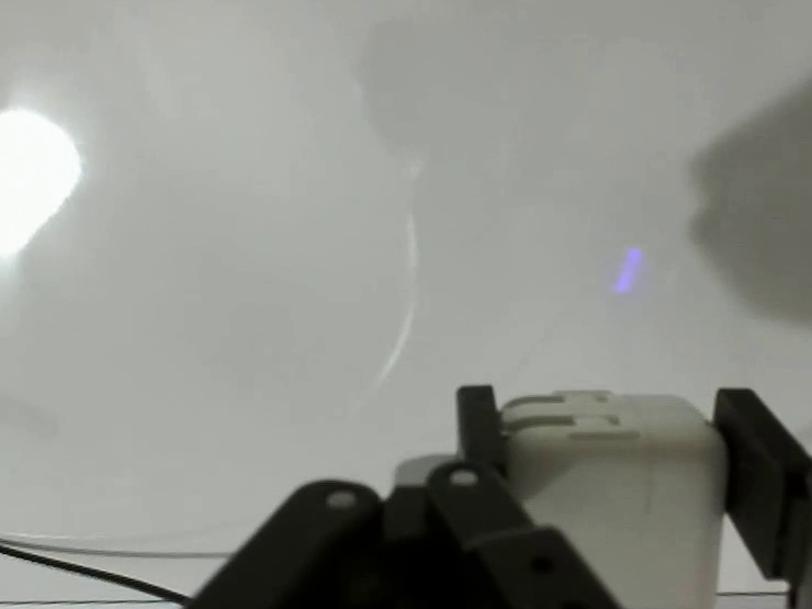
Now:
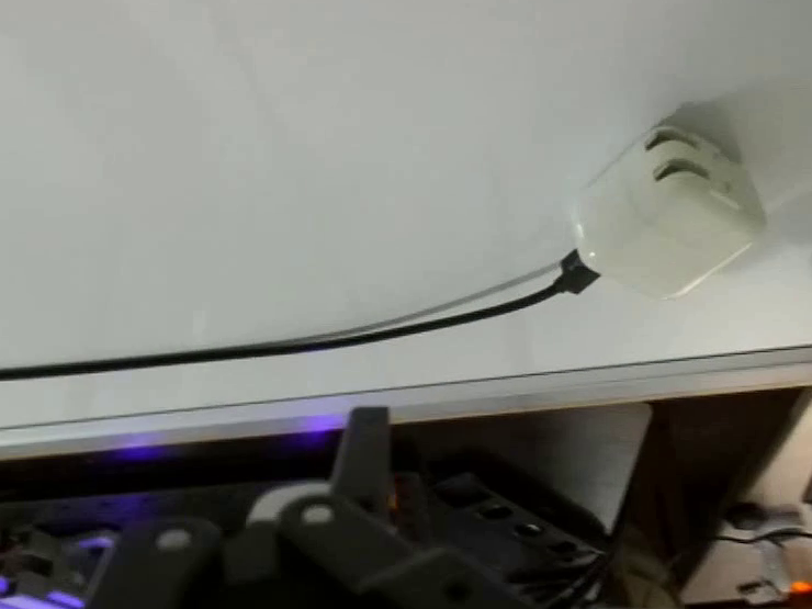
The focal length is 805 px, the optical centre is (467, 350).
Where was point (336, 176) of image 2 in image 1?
[391, 352]
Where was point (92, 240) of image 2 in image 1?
[169, 419]
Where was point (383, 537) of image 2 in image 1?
on the gripper
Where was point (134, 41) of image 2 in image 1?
[165, 217]
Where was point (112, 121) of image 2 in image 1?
[161, 298]
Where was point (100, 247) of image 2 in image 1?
[177, 426]
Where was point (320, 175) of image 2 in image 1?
[375, 351]
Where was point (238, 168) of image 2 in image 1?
[289, 345]
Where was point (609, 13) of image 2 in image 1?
[673, 148]
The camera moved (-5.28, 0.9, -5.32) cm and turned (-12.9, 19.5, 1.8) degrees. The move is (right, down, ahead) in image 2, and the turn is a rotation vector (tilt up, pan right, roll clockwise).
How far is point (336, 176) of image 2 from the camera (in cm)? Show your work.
In image 1: (391, 352)
Lens distortion: small
Corrected for the turn = (391, 352) rotated by (12.9, -19.5, -1.8) degrees = (83, 164)
Parallax in x = 83 − 336 = -253 px
Pixels from centre = 83 − 467 = -384 px
Depth = (focal length × move right − pixels from centre × move ahead) ÷ parallax = (805 × (-5.28) − (-384) × (-5.32)) ÷ (-253) = (-4250.4 − 2042.88) ÷ (-253) = -6293.28 ÷ (-253) = 24.9 cm
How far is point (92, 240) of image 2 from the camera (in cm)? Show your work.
In image 1: (169, 419)
Lens distortion: small
Corrected for the turn = (169, 419) rotated by (12.9, -19.5, -1.8) degrees = (-208, 247)
Parallax in x = -208 − 92 = -300 px
Pixels from centre = -208 − 467 = -675 px
Depth = (focal length × move right − pixels from centre × move ahead) ÷ parallax = (805 × (-5.28) − (-675) × (-5.32)) ÷ (-300) = (-4250.4 − 3591) ÷ (-300) = -7841.4 ÷ (-300) = 26.1 cm
